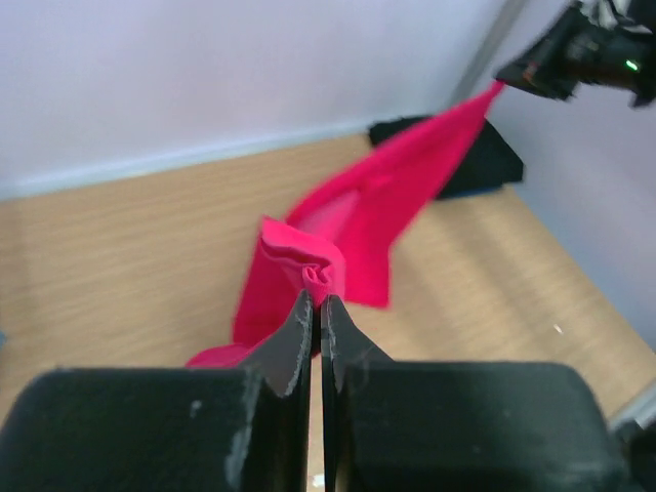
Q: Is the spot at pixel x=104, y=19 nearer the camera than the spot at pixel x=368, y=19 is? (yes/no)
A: yes
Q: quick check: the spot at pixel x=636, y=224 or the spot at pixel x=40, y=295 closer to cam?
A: the spot at pixel x=40, y=295
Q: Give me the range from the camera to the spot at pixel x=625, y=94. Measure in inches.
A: 27.6 inches
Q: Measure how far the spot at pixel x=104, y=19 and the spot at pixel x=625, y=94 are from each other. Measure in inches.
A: 32.8 inches
